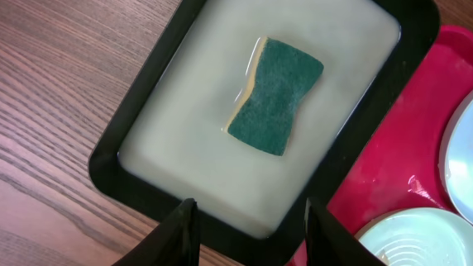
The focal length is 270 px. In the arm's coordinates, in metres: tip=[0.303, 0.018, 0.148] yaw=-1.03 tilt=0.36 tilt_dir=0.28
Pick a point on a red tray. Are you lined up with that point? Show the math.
Red tray: at (393, 182)
Where the gripper would land: (235, 141)
Error right in the picture ≈ 0.163 m
Error up in the picture ≈ -0.050 m
Picture right, in the arm's axes = (cos(yaw), sin(yaw)) = (cos(-1.03), sin(-1.03)) = (0.515, -0.857)
Picture up, in the arm's axes = (-sin(yaw), cos(yaw)) = (0.857, 0.515)
Move = error right × picture right + error up × picture up = 0.163 × (0.515, -0.857) + (-0.050) × (0.857, 0.515) = (0.041, -0.165) m
Goal = tip + move = (0.303, 0.018) + (0.041, -0.165) = (0.344, -0.147) m
Length of the move = √(0.041² + (-0.165)²) = 0.170 m
Lined up (within 0.02 m)? 0.170 ≥ 0.02, so no
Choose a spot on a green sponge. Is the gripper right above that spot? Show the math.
Green sponge: at (286, 70)
Where the gripper would land: (235, 141)
Error right in the picture ≈ 0.041 m
Error up in the picture ≈ 0.058 m
Picture right, in the arm's axes = (cos(yaw), sin(yaw)) = (cos(-1.03), sin(-1.03)) = (0.515, -0.857)
Picture up, in the arm's axes = (-sin(yaw), cos(yaw)) = (0.857, 0.515)
Move = error right × picture right + error up × picture up = 0.041 × (0.515, -0.857) + 0.058 × (0.857, 0.515) = (0.071, -0.005) m
Goal = tip + move = (0.303, 0.018) + (0.071, -0.005) = (0.374, 0.013) m
Length of the move = √(0.071² + (-0.005)²) = 0.071 m
Lined up (within 0.02 m)? 0.071 ≥ 0.02, so no
